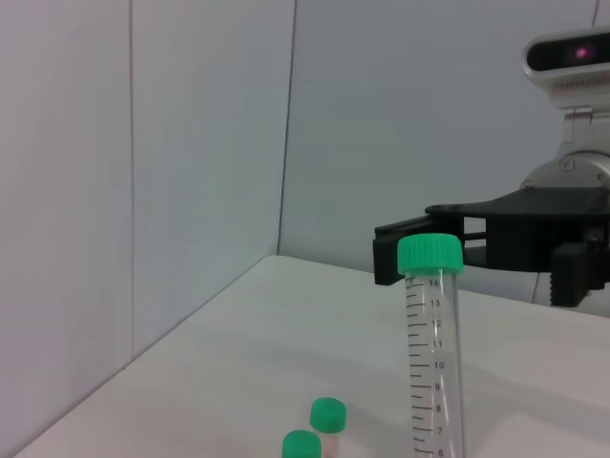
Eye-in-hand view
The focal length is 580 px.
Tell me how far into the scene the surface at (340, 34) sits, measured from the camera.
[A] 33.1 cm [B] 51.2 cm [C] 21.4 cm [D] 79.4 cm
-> [D] 79.4 cm
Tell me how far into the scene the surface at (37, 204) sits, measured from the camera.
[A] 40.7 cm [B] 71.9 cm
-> [A] 40.7 cm
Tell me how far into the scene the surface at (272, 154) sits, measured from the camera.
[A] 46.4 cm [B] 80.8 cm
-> [B] 80.8 cm
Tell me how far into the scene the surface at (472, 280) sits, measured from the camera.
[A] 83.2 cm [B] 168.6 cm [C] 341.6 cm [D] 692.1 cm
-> [A] 83.2 cm
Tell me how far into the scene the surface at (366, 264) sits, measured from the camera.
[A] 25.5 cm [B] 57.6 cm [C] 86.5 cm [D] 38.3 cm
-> [C] 86.5 cm
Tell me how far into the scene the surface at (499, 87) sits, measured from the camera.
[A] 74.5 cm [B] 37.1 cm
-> [A] 74.5 cm
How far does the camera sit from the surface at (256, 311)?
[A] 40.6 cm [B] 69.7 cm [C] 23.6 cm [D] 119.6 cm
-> [B] 69.7 cm
